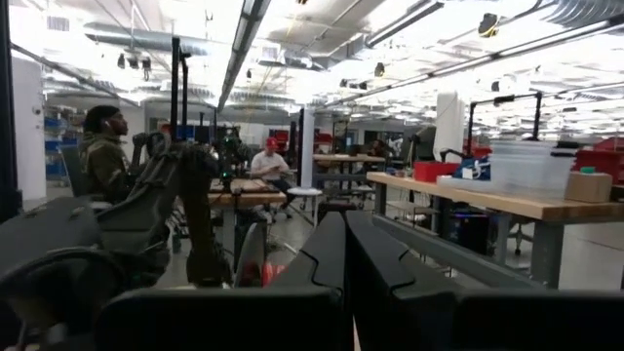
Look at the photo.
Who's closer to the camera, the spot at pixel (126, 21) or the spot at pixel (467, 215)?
the spot at pixel (467, 215)
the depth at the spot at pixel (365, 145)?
roughly 5.55 meters
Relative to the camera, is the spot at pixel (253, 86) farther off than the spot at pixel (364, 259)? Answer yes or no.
yes
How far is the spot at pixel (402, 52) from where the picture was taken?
roughly 5.11 meters
